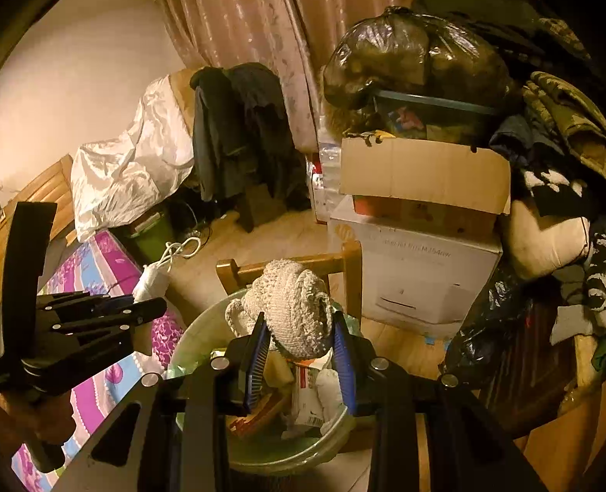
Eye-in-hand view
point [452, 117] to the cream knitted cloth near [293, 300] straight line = 19 inches
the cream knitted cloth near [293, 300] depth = 5 inches
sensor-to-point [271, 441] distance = 10 inches
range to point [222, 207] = 70 inches
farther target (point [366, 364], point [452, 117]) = point [452, 117]
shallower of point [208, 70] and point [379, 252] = point [379, 252]
